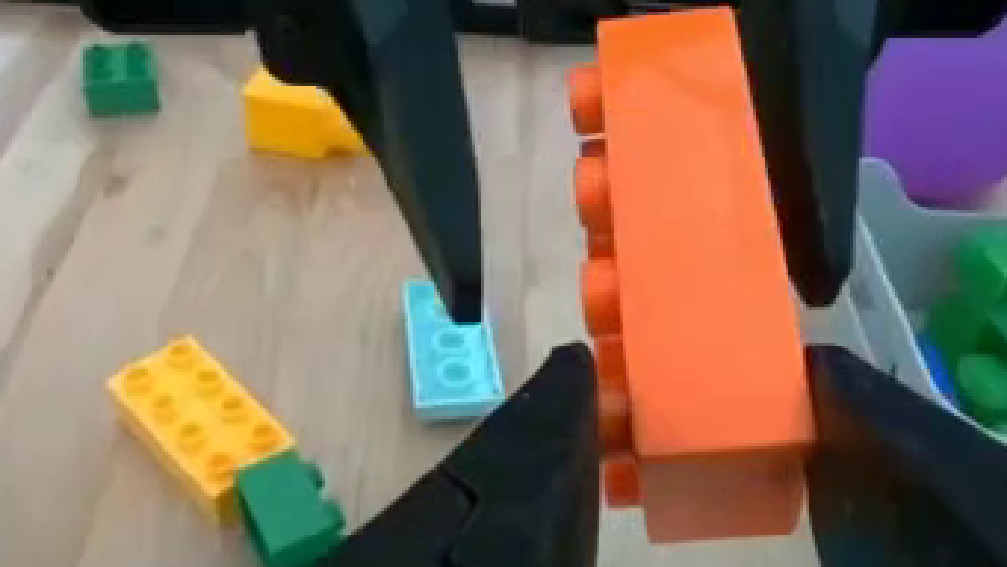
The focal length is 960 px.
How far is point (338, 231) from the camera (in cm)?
41.9
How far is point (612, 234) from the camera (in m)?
0.12
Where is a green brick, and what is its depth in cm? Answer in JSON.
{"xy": [116, 66], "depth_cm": 45.8}
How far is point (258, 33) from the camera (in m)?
0.16
